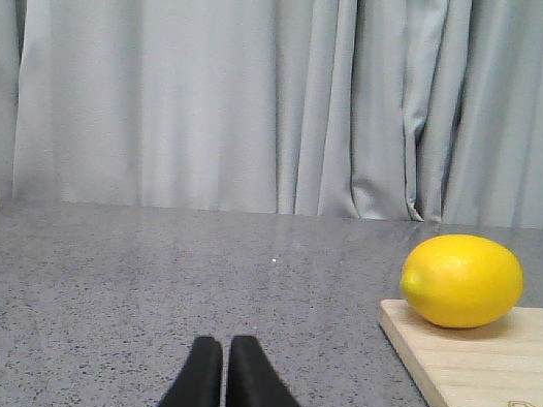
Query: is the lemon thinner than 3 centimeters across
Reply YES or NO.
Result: NO.
